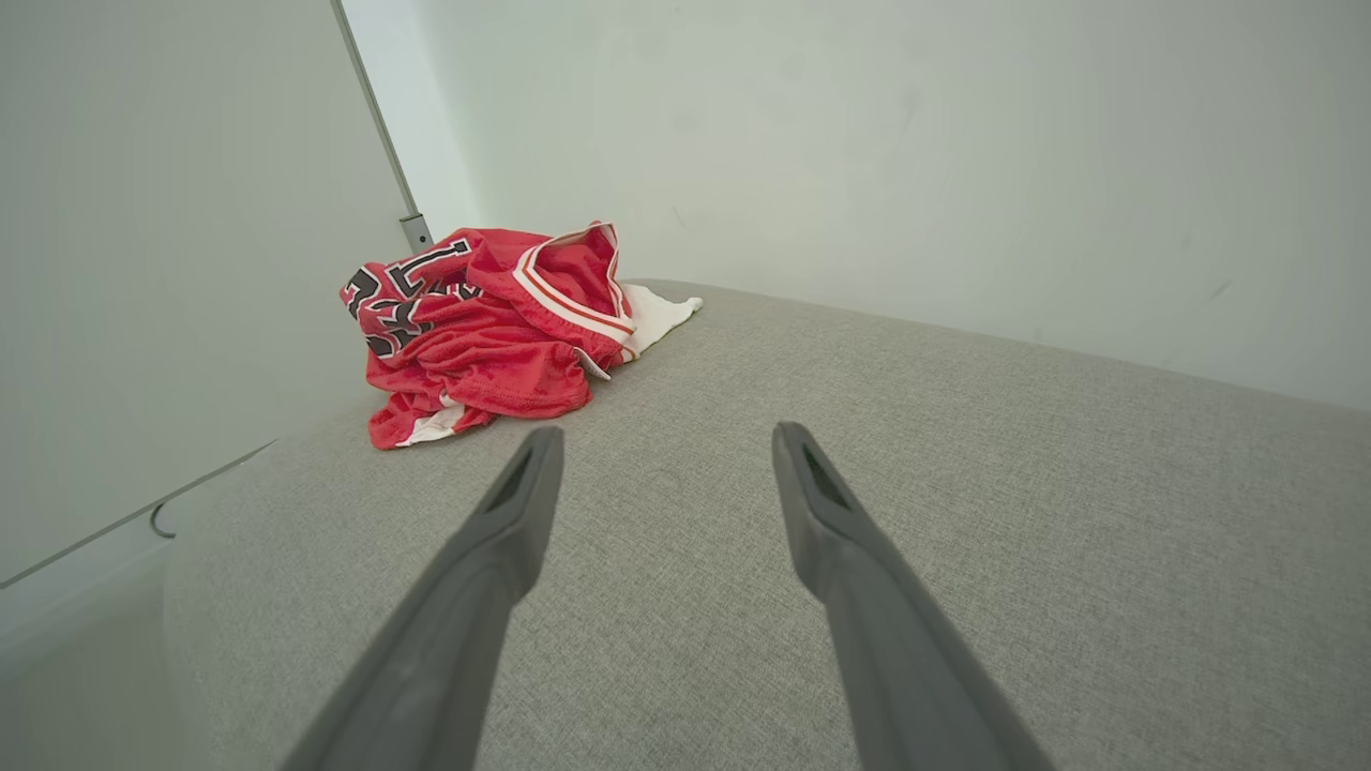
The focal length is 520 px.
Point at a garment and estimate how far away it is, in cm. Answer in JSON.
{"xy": [501, 314], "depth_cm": 36.6}
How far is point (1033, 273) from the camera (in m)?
0.486
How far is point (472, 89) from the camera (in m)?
0.900
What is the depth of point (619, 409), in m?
0.334
